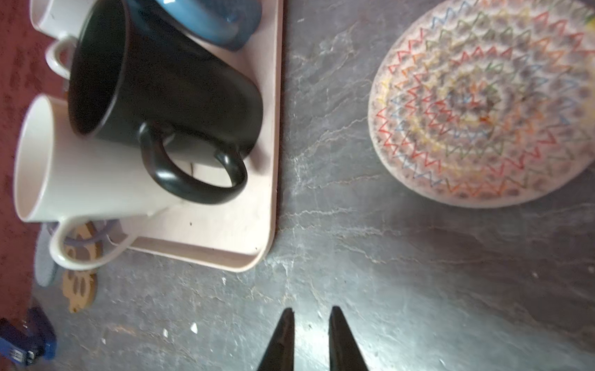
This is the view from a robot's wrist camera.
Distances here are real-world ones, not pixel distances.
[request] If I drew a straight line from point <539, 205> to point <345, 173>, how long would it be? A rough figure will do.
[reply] 97 mm
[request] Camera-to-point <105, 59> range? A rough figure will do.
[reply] 167 mm
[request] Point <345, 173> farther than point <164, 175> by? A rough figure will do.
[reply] 29 mm
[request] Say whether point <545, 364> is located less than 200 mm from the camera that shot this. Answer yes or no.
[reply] Yes
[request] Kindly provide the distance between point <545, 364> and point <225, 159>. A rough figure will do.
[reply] 204 mm
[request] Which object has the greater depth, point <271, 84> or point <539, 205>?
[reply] Point <271, 84>
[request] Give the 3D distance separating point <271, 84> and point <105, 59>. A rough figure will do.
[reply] 113 mm
